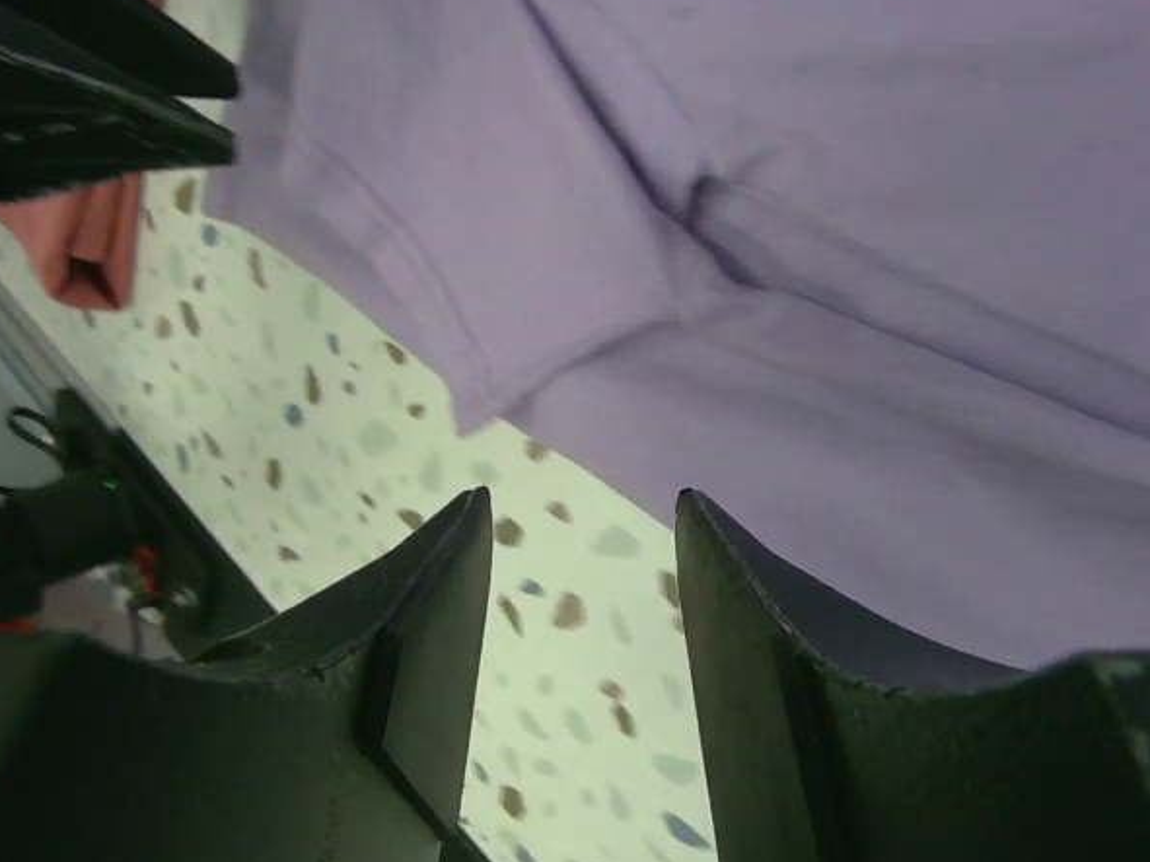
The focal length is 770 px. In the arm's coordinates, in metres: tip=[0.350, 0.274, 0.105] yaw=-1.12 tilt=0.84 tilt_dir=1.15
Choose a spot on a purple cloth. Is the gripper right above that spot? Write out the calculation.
Purple cloth: pixel (913, 355)
Spot straight below the gripper: (772, 409)
Offset right in the picture ≈ 0.036 m
Offset up in the picture ≈ 0.020 m
Picture right, in the arm's axes = (cos(yaw), sin(yaw)) = (cos(-1.12), sin(-1.12)) = (0.436, -0.900)
Picture up, in the arm's axes = (-sin(yaw), cos(yaw)) = (0.900, 0.436)
Move = offset right * picture right + offset up * picture up = 0.036 * (0.436, -0.900) + 0.020 * (0.900, 0.436) = (0.034, -0.024) m
Goal = tip + move = (0.350, 0.274) + (0.034, -0.024) = (0.384, 0.250) m
Distance to move = sqrt(0.034^2 + (-0.024)^2) = 0.042 m
Lined up (within 0.02 m)? 0.042 >= 0.02, so no
